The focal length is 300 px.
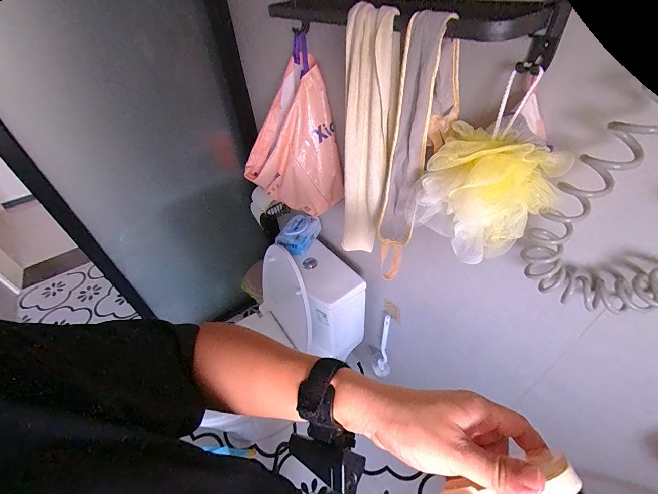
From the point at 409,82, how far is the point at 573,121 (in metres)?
0.220

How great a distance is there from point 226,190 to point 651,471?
141.5 centimetres

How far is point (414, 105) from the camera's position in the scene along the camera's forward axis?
1.472 ft

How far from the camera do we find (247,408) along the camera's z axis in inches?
12.48

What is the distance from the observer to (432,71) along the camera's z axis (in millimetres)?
402

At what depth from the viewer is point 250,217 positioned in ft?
4.704

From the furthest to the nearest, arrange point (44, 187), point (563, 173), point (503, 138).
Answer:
point (44, 187)
point (503, 138)
point (563, 173)

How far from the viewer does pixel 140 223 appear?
1355mm

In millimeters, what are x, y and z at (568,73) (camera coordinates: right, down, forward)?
(303, -219, 382)

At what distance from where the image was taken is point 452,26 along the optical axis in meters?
0.368

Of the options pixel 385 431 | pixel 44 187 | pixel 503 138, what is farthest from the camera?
pixel 44 187

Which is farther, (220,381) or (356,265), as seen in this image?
(356,265)

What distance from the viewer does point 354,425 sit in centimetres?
25.6

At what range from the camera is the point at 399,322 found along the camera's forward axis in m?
1.043

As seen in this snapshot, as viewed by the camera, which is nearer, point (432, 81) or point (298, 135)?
point (432, 81)

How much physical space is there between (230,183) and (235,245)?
1.192 ft

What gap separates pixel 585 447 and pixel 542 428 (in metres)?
0.077

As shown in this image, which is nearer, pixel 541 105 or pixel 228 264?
pixel 541 105

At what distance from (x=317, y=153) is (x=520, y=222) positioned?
1.877ft

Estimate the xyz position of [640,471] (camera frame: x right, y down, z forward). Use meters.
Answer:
(0.560, 0.404, 0.543)

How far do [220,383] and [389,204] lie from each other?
420 millimetres

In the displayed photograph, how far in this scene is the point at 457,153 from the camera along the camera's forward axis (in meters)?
0.417

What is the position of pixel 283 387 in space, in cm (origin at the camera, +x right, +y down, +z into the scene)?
(-4.3, 13.3, 28.6)
